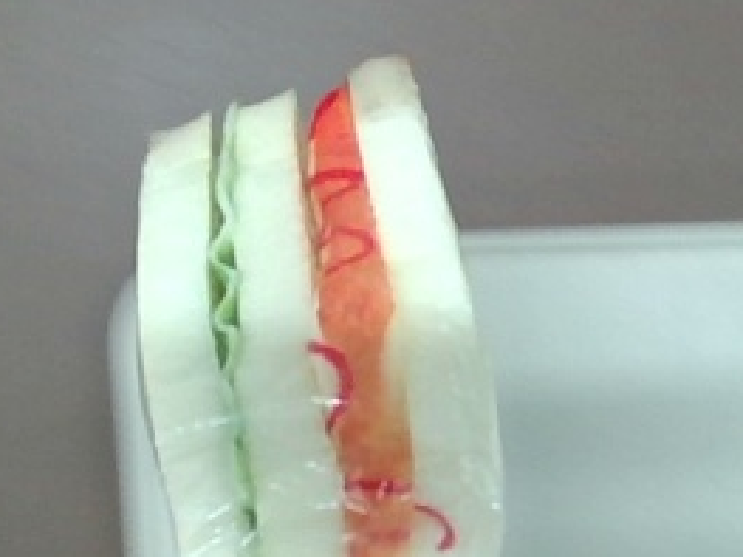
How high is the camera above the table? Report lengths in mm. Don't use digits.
three hundred sixty-five millimetres
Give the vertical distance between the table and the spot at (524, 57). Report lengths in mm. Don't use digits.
zero millimetres
